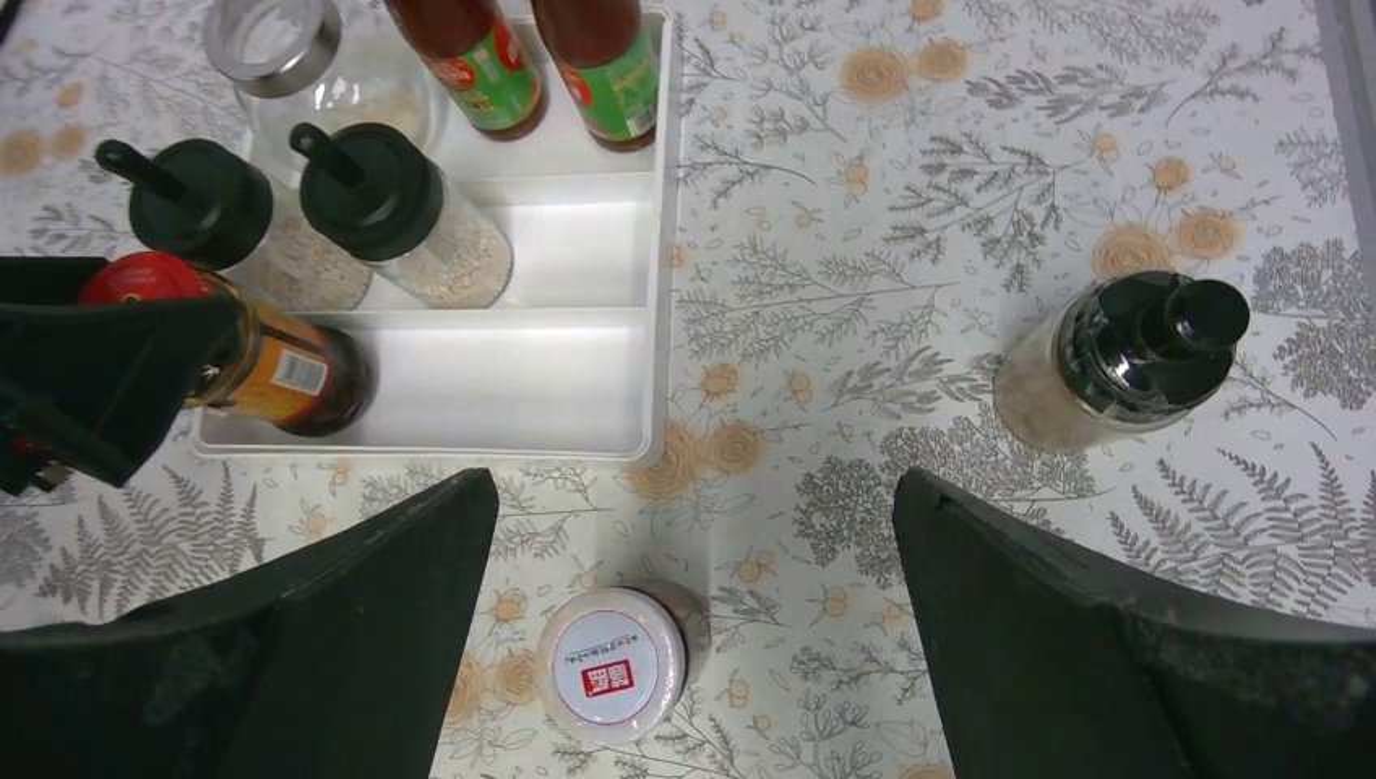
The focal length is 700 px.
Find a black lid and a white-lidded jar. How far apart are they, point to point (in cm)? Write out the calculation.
Black lid: at (370, 179), depth ≈ 32.4 cm
White-lidded jar: at (623, 640), depth ≈ 28.3 cm
Offset across the image ≈ 23.4 cm
Depth offset = 32.4 - 28.3 = 4.1 cm
Distance = √(offset across the image² + depth offset²) = √(23.4² + 4.1²) = 23.8 cm
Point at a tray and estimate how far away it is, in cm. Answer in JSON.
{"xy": [528, 380], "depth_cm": 41.3}
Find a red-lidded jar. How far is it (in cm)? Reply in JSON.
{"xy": [289, 372], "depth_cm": 35.5}
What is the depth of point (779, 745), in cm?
35.5
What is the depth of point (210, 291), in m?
0.30
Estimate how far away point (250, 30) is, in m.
0.36
